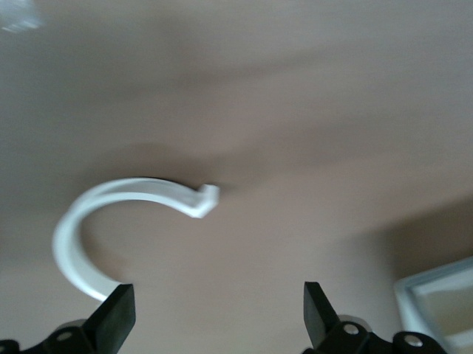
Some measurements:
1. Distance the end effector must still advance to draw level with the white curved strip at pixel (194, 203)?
10.0 centimeters.
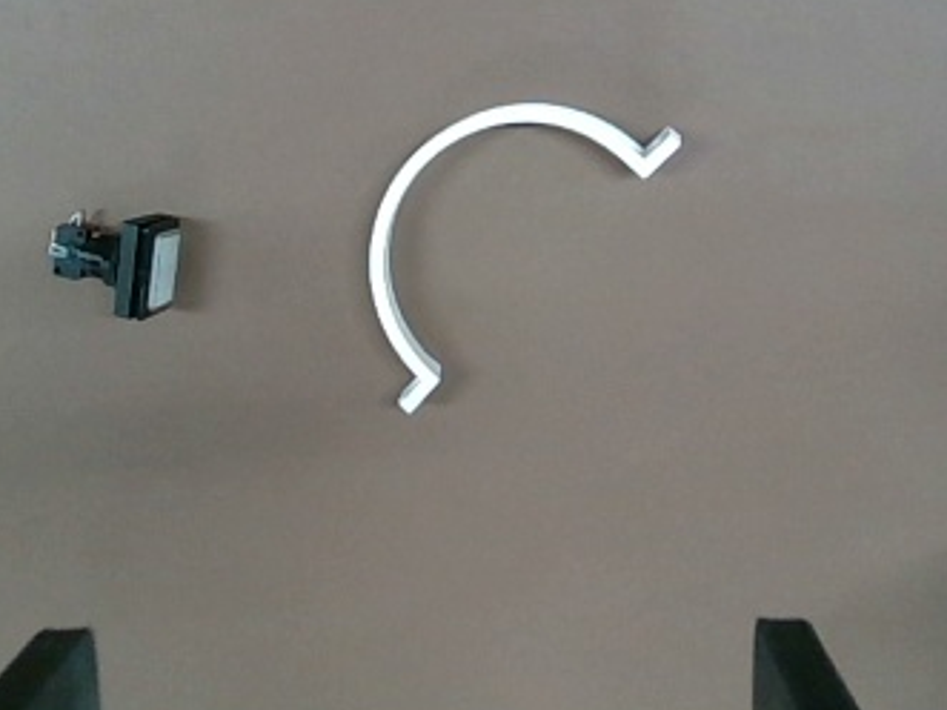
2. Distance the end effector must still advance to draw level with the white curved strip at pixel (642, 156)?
39.4 centimeters.
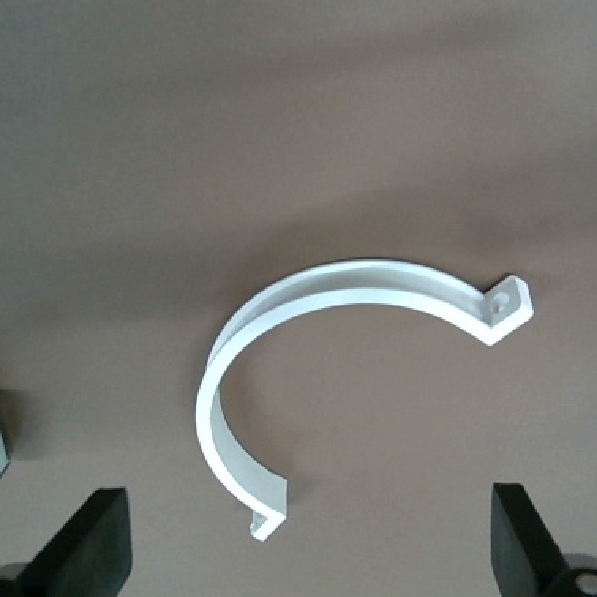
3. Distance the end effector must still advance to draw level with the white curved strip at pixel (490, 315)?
10.5 centimeters.
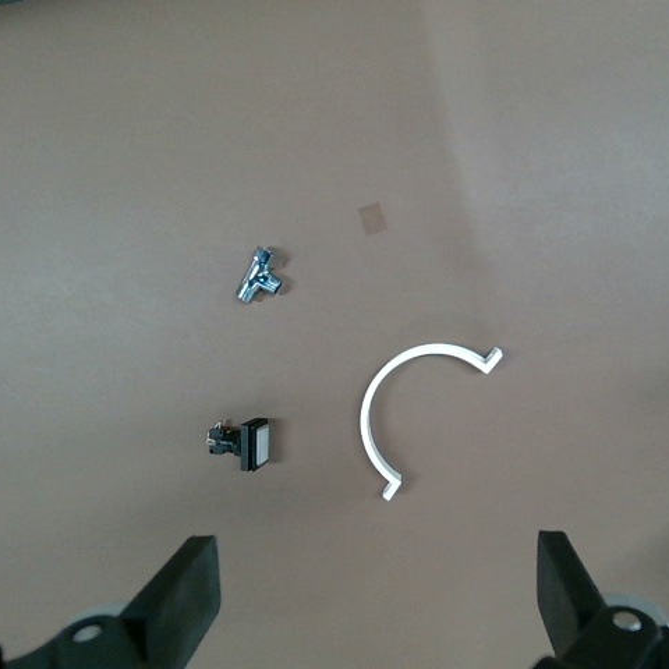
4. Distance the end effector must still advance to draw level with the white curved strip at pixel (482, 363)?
39.6 centimeters.
